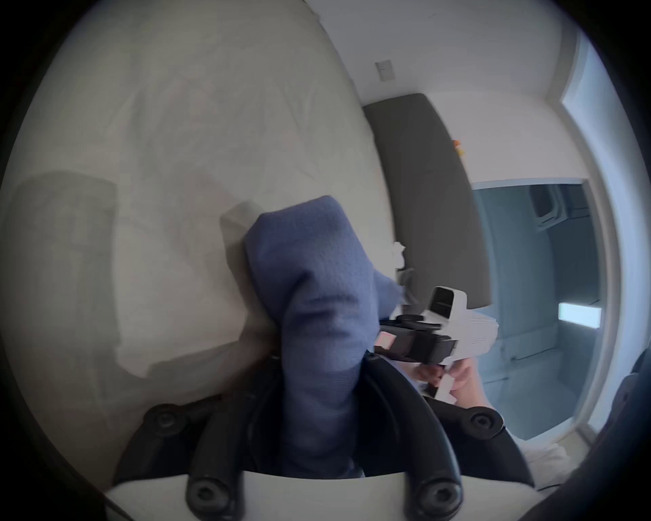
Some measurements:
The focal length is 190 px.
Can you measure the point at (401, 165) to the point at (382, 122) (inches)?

15.7 inches

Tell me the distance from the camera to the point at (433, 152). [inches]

35.1 inches

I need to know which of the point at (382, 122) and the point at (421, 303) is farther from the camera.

the point at (382, 122)

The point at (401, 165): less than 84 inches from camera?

yes

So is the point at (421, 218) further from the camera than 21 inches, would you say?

yes

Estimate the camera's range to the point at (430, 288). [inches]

33.9 inches

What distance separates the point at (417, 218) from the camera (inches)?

36.2 inches

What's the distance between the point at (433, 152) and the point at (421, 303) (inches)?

33.6 inches

